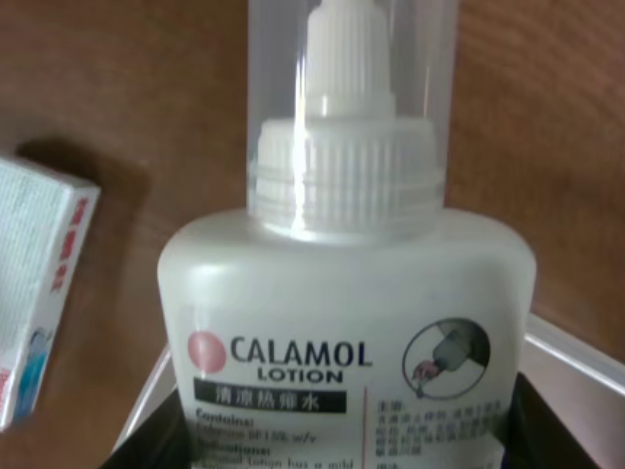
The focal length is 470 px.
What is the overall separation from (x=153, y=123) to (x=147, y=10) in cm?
5.1

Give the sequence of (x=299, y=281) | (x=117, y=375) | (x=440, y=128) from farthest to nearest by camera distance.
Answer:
(x=117, y=375) → (x=440, y=128) → (x=299, y=281)

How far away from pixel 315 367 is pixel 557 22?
0.669ft

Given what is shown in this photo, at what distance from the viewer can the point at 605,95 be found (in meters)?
0.203

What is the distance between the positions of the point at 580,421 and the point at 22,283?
262mm

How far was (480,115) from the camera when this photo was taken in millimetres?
209

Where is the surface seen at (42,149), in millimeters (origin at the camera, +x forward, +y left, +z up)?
(227, 130, 41)

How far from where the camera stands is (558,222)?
0.691ft

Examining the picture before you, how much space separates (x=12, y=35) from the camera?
22.2 cm

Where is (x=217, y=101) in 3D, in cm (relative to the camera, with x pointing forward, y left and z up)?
(21.7, 4.4, 6.1)

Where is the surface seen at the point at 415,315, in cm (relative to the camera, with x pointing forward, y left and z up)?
(6.4, -1.4, -1.1)

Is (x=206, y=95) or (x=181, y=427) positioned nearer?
(x=181, y=427)

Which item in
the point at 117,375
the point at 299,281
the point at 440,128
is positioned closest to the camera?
the point at 299,281

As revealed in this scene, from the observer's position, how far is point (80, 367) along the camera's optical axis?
23.8cm

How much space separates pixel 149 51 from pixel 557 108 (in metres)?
0.185

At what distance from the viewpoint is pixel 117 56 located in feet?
0.718

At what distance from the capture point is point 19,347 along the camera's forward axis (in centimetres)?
21.1

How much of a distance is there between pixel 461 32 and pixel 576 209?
0.093 meters

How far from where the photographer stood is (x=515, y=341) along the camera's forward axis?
0.069 m

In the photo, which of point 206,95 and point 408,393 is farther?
point 206,95

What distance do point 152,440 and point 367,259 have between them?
4.0 centimetres

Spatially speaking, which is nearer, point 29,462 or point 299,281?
point 299,281

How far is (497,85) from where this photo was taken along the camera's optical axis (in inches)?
8.13
